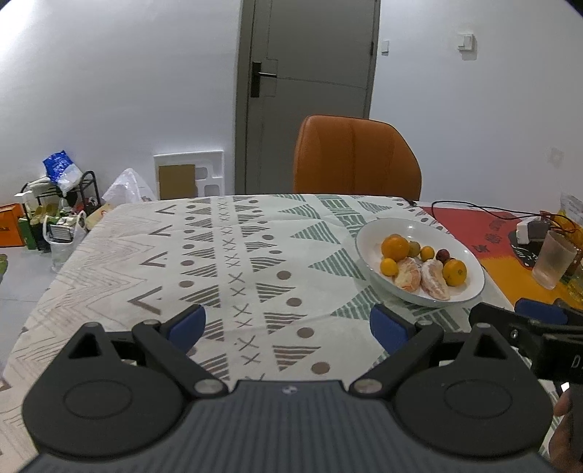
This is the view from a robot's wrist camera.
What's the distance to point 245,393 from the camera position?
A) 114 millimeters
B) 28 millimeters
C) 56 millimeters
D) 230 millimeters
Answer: C
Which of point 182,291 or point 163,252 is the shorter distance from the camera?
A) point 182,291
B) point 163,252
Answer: A
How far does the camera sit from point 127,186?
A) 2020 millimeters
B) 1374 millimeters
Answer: B
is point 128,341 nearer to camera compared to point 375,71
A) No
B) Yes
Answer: B
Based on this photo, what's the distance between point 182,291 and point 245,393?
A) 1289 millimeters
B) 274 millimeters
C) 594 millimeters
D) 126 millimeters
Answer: B
